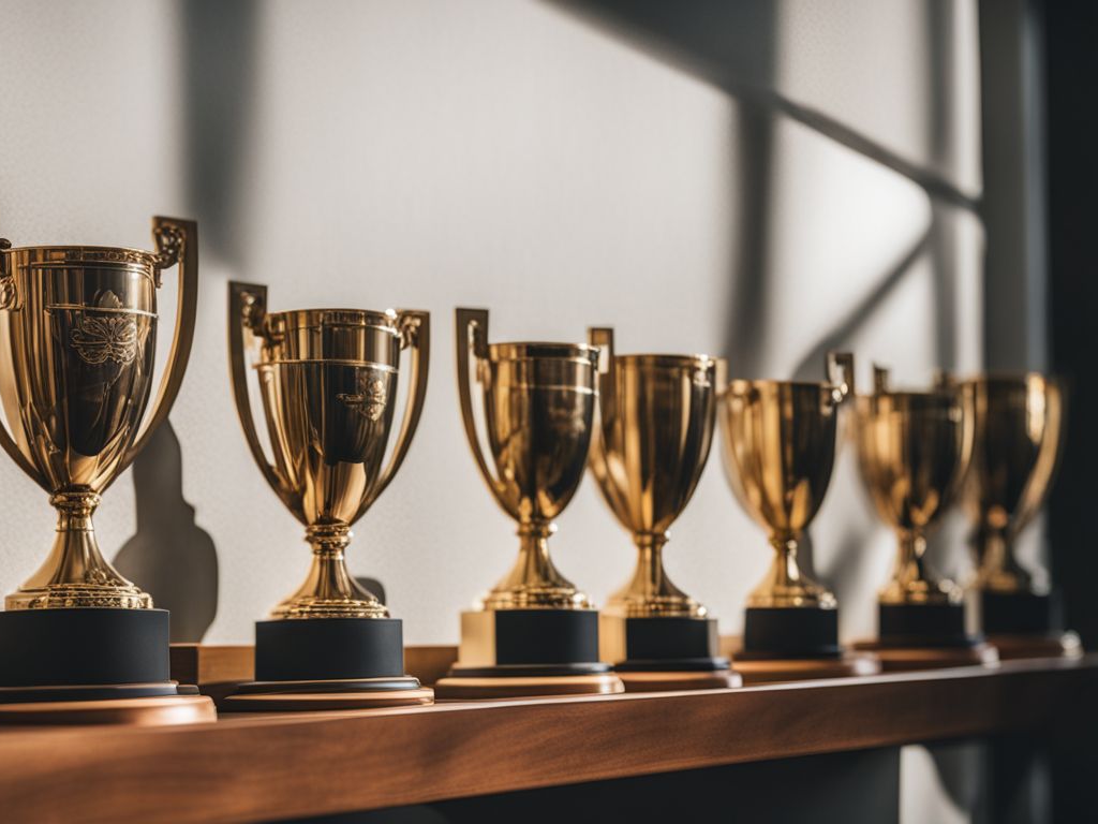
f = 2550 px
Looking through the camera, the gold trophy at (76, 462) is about 1.52 m away.
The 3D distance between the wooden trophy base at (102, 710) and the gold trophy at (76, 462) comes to 0.16 m.
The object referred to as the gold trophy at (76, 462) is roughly 0.28 m long.
